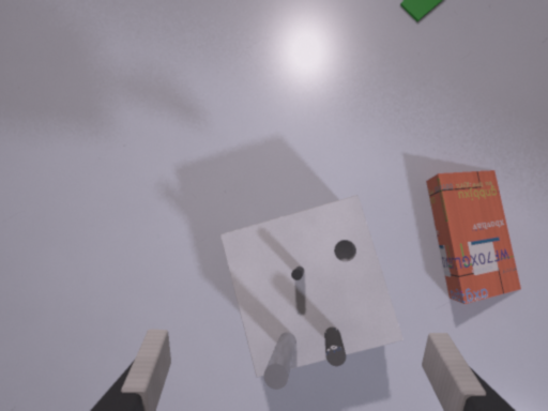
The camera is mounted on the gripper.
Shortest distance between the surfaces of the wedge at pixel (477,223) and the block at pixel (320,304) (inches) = 2
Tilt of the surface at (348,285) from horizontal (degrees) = 0
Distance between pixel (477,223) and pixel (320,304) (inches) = 5
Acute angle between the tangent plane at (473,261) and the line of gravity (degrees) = 60
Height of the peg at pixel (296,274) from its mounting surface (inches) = 1
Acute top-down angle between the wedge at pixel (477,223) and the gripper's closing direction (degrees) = 81
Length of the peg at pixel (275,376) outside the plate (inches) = 2
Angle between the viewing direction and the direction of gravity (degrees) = 9
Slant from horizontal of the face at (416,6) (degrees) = 0
